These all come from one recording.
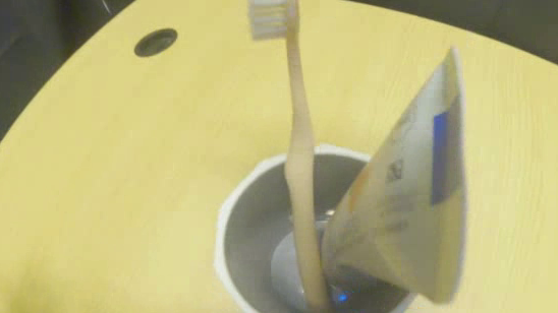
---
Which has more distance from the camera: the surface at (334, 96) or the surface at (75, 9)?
The surface at (75, 9).
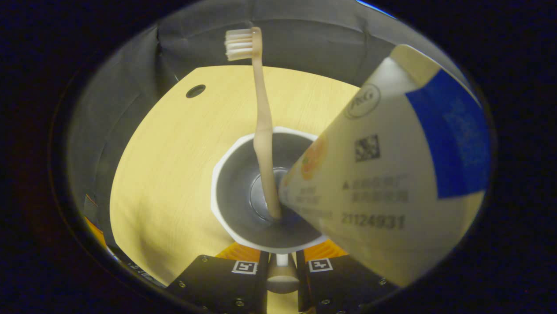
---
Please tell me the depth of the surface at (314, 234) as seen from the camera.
Approximately 74 millimetres.
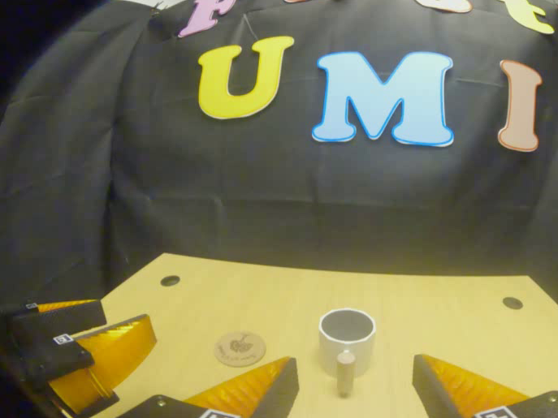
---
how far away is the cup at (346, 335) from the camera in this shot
Approximately 360 millimetres.
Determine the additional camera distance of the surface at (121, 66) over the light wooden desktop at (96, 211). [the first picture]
Approximately 103 millimetres.
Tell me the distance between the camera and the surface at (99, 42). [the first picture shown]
Approximately 420 millimetres.
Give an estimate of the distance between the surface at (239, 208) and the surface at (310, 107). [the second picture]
Approximately 227 millimetres.
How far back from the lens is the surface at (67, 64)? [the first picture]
Approximately 410 millimetres.
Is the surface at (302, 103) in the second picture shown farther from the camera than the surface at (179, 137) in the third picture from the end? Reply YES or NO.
NO.
